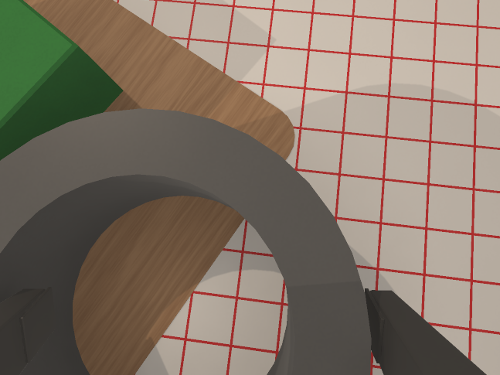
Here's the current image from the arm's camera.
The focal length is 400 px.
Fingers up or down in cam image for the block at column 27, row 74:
up
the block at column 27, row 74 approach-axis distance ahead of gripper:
2.3 centimetres
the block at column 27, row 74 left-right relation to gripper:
left
